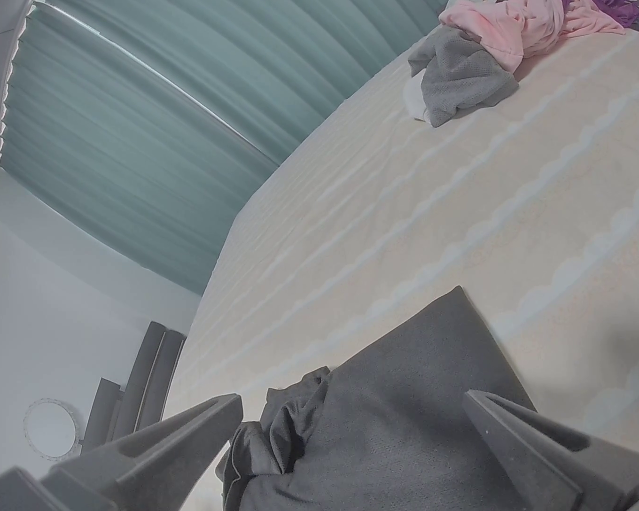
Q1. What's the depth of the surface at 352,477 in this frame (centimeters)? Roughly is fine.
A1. Approximately 12 cm.

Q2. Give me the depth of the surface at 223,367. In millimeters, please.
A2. Its depth is about 428 mm.

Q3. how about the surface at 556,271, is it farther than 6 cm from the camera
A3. Yes

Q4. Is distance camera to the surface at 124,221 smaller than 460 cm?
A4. Yes

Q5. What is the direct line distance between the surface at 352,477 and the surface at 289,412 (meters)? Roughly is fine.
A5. Best guess: 0.08 m.

